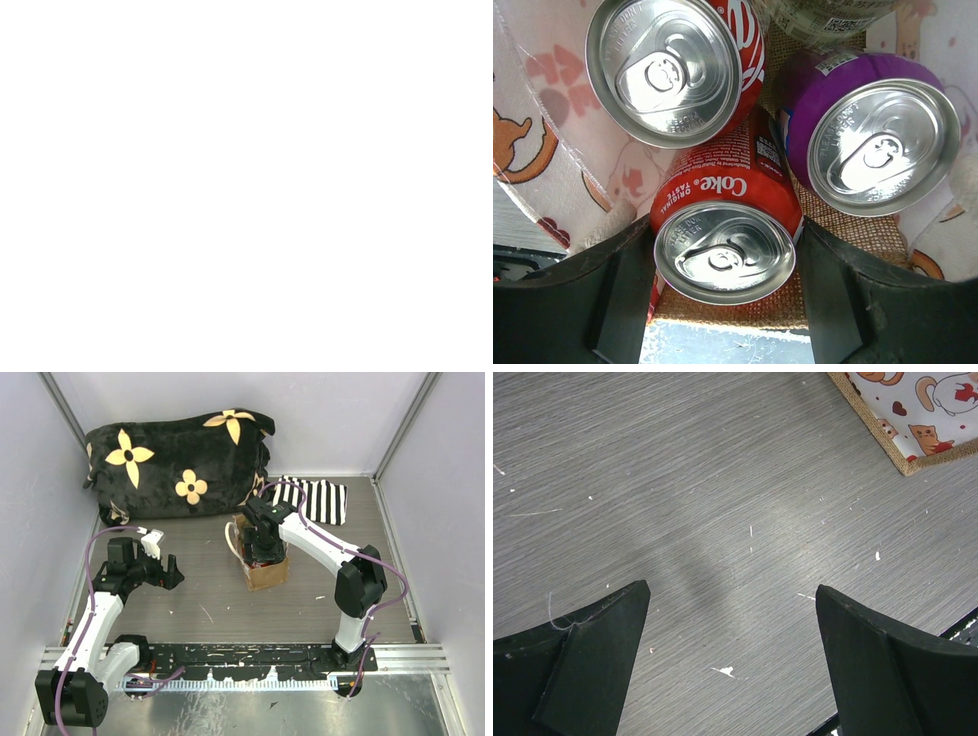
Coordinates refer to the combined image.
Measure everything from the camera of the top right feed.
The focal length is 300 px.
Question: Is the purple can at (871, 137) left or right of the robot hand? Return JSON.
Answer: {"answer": "right"}

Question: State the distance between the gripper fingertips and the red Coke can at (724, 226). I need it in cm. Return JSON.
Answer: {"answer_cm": 4.5}

